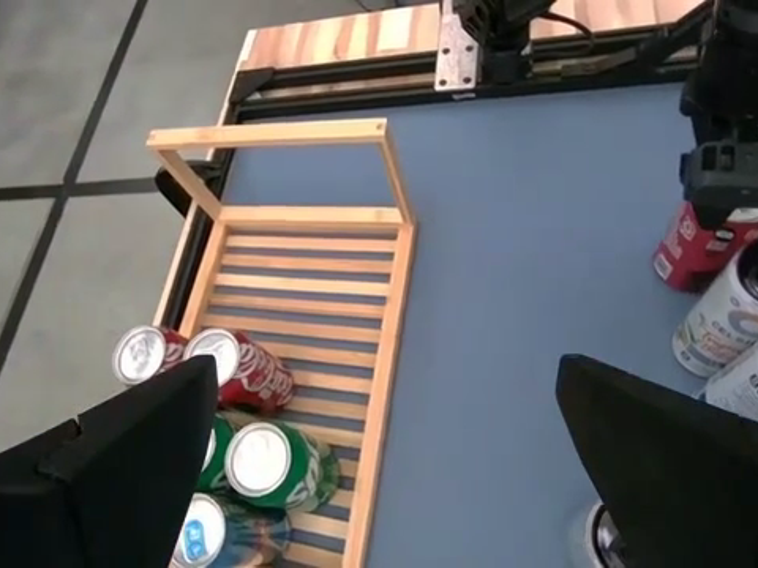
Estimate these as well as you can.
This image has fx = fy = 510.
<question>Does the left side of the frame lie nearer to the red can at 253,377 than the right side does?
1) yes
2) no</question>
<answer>1</answer>
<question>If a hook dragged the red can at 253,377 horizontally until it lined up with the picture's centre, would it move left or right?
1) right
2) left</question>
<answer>1</answer>
